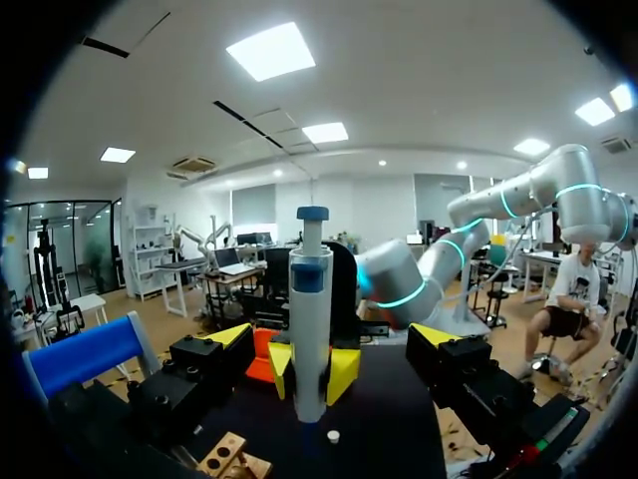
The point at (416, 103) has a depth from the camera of six feet.
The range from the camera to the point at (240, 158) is twelve feet.
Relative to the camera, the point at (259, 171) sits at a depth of fourteen feet.
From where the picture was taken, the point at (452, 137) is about nine feet away.
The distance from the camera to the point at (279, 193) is nineteen feet.
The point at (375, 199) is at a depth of seventeen feet.
